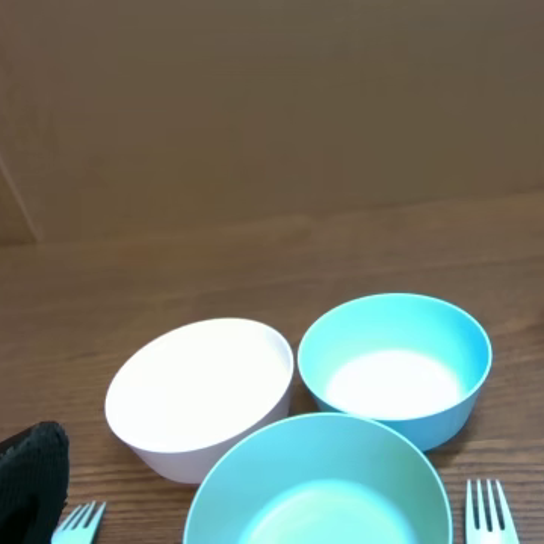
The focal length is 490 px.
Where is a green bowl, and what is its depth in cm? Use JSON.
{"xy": [327, 481], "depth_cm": 27.4}
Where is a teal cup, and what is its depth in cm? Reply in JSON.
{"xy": [396, 349], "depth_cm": 37.2}
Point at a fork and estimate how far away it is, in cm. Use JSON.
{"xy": [80, 520], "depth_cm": 27.6}
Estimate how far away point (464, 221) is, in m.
0.545
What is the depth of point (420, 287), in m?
0.447
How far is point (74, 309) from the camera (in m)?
0.499
